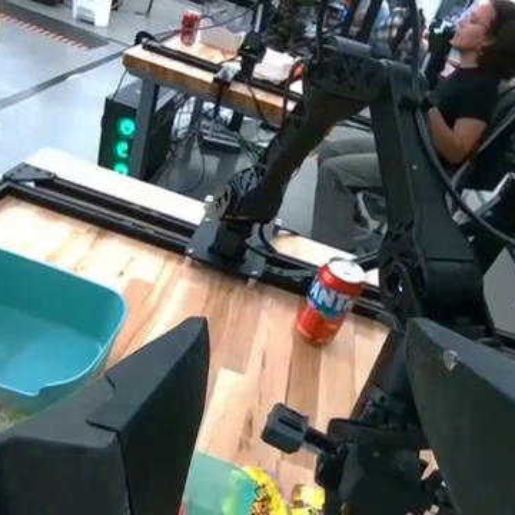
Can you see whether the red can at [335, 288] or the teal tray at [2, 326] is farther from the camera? the red can
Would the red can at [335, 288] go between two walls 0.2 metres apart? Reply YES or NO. YES
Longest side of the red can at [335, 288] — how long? approximately 0.134 metres
